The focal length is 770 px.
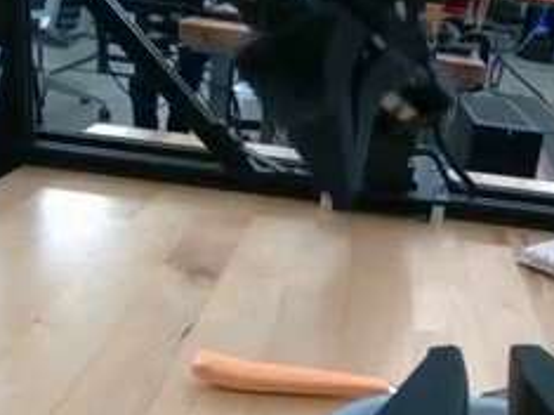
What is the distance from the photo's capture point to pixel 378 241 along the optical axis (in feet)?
2.118

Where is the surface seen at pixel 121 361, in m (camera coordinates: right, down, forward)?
(-0.083, 0.086, 0.440)

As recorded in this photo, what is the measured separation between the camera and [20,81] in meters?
0.811

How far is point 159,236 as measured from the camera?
2.041 ft

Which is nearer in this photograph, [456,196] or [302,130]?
[302,130]

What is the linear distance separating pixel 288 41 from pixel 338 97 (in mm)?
32

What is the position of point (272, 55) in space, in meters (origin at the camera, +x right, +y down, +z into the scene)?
(0.000, -0.066, 0.345)

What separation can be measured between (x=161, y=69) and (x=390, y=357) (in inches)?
17.92

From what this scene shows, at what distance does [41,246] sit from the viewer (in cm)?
58.8

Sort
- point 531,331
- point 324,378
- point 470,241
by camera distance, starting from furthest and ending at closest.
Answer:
1. point 470,241
2. point 531,331
3. point 324,378

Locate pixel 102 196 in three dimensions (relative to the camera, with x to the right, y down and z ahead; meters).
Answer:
(-0.145, -0.008, 0.697)

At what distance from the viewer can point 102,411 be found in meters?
0.395

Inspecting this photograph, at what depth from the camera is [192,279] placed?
0.551m

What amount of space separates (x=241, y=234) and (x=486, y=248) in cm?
21.0

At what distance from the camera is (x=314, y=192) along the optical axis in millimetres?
736

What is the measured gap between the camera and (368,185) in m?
0.729

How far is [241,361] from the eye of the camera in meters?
0.433

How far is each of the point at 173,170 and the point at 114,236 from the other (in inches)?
6.48

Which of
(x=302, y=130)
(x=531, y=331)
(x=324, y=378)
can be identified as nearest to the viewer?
(x=302, y=130)

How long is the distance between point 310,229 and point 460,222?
152 mm

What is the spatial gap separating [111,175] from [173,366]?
0.353m

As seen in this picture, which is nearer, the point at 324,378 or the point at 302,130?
the point at 302,130
